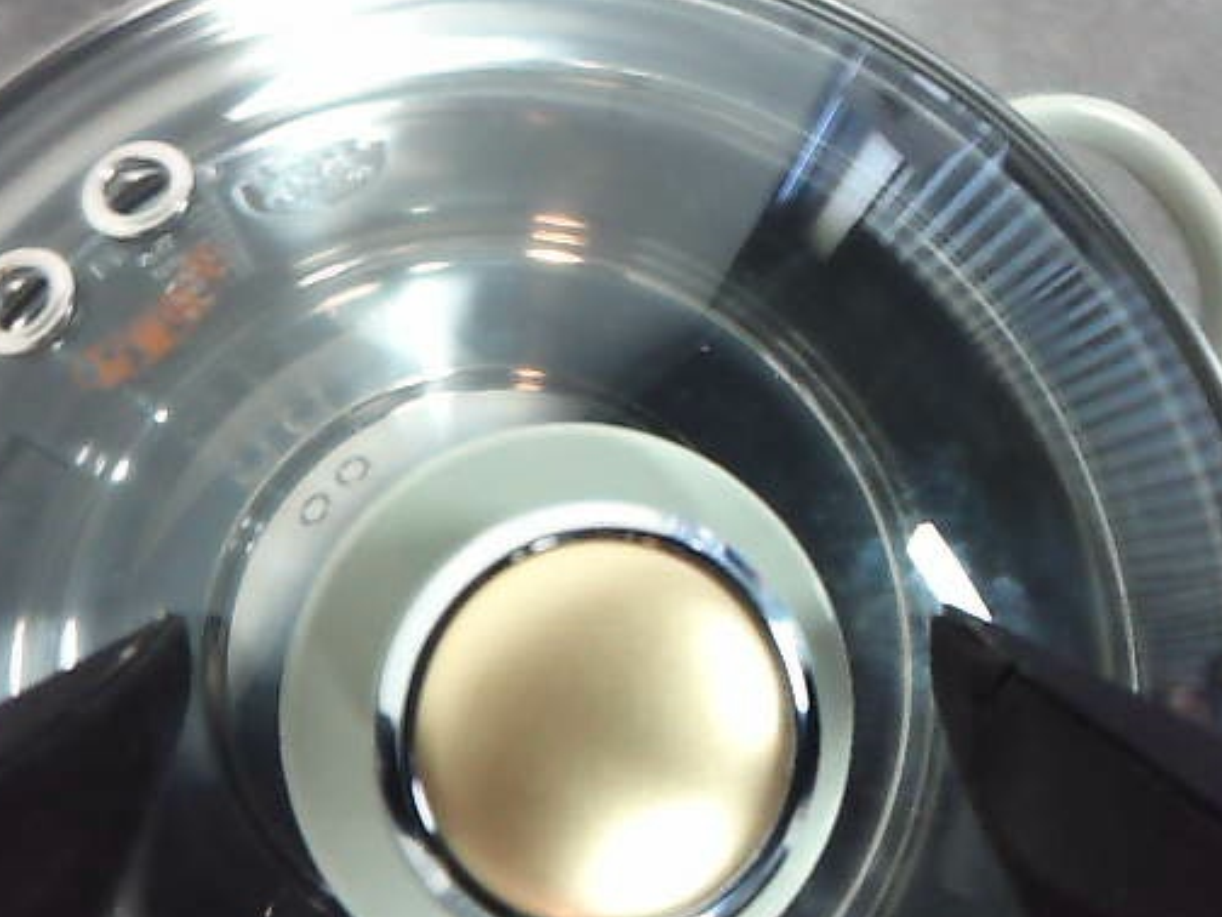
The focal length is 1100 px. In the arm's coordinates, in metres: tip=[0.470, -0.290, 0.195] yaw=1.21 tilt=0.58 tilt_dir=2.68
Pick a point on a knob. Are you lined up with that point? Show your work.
Knob: pixel (595, 724)
Where the gripper would land: (562, 646)
Error right in the image: about 0.002 m
Error up in the image: about -0.008 m
Image right, in the arm's axes = (cos(yaw), sin(yaw)) = (cos(1.21), sin(1.21)) = (0.353, 0.936)
Image up, in the arm's axes = (-sin(yaw), cos(yaw)) = (-0.936, 0.353)
Move = error right * image right + error up * image up = 0.002 * (0.353, 0.936) + (-0.008) * (-0.936, 0.353) = (0.008, -0.001) m
Goal = tip + move = (0.470, -0.290) + (0.008, -0.001) = (0.478, -0.291) m
Distance to move = sqrt(0.008^2 + (-0.001)^2) = 0.008 m
Lined up (within 0.02 m)? 0.008 < 0.02, so yes
